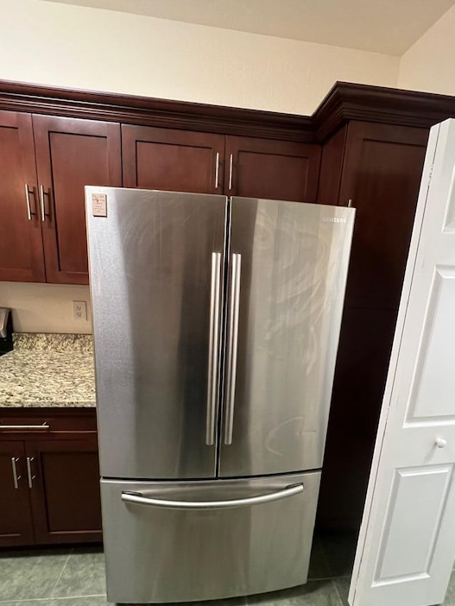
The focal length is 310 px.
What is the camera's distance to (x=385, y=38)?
1797mm

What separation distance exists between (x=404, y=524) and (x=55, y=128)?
2.44 meters

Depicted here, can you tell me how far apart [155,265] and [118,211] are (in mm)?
207

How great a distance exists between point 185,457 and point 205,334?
1.70 ft

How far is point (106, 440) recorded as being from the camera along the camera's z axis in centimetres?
123

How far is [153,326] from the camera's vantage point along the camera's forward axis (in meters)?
1.15

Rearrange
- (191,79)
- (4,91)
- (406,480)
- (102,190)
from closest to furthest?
(102,190) < (406,480) < (4,91) < (191,79)

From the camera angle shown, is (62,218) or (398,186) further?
(62,218)

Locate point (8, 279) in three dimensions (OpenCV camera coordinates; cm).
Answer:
(-117, -12, 177)

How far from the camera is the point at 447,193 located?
102 centimetres

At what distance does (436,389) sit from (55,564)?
204cm

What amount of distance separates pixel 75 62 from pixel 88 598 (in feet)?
8.95

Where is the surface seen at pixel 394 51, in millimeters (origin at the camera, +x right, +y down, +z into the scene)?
(1017, -1518, 1897)

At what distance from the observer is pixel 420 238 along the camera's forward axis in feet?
3.46

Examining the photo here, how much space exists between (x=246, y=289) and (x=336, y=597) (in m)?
1.61

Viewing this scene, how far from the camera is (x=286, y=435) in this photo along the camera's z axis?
4.18ft

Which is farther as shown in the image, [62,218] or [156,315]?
[62,218]

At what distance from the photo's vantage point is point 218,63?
1865 mm

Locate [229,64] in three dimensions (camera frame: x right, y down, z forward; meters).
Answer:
(0.02, -1.38, 1.87)

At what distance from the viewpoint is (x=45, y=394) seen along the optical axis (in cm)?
149

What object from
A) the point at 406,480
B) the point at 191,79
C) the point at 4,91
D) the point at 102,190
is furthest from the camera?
the point at 191,79

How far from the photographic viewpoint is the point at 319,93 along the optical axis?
194 centimetres

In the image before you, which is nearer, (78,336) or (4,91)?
(4,91)
